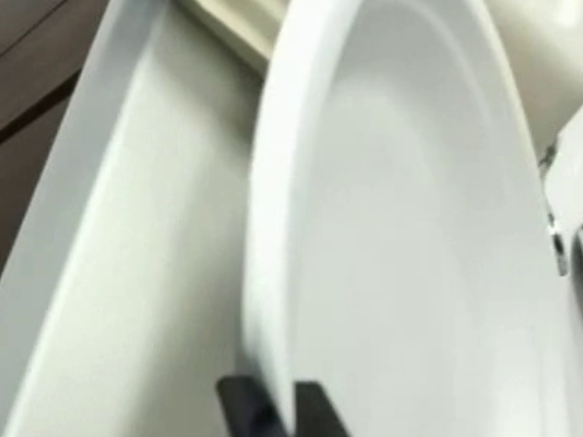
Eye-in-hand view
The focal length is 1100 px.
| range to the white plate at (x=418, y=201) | 25.9 cm |
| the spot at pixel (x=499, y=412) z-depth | 27.4 cm |
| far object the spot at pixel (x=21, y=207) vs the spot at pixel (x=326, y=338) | The spot at pixel (x=21, y=207) |
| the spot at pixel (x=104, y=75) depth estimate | 32.6 cm |
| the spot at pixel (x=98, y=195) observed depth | 28.8 cm |
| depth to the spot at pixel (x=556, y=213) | 46.0 cm |
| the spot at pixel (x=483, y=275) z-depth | 27.5 cm |
